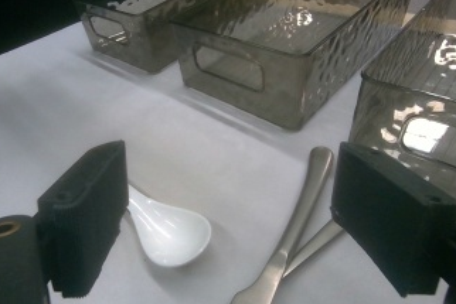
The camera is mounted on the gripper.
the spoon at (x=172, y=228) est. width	4 centimeters
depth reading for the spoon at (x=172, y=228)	22 centimeters
